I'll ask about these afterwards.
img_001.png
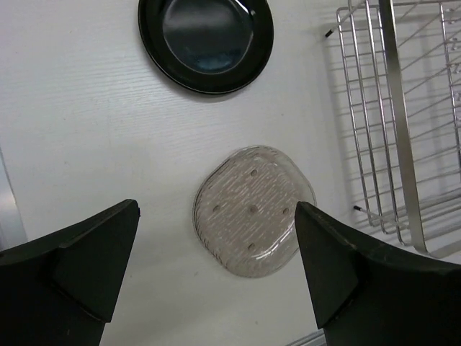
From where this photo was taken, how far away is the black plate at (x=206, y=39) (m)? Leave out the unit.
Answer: 0.315
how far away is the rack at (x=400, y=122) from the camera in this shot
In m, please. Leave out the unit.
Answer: 0.272
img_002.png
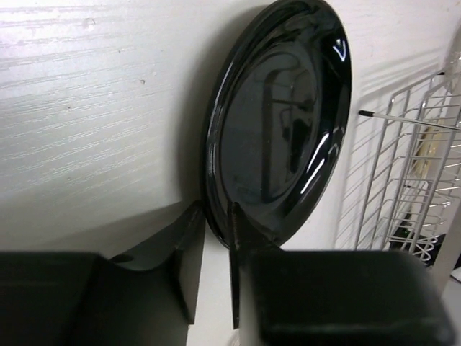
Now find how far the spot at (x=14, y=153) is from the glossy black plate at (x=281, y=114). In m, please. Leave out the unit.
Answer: 0.136
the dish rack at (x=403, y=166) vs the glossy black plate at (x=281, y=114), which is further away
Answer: dish rack
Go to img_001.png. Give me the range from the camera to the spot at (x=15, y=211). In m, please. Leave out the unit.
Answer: 0.278
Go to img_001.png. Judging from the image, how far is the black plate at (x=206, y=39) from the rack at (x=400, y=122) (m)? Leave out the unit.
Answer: 0.221
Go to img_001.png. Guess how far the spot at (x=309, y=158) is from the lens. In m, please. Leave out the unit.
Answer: 0.367
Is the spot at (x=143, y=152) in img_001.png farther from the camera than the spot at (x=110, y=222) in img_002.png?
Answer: Yes
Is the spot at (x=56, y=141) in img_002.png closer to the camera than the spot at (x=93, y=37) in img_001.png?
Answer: Yes
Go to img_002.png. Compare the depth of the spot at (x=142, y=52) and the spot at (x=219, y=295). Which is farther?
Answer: spot at (x=219, y=295)
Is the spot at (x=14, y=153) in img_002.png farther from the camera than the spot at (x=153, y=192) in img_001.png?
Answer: No
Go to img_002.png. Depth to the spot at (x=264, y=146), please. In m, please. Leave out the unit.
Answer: 0.172
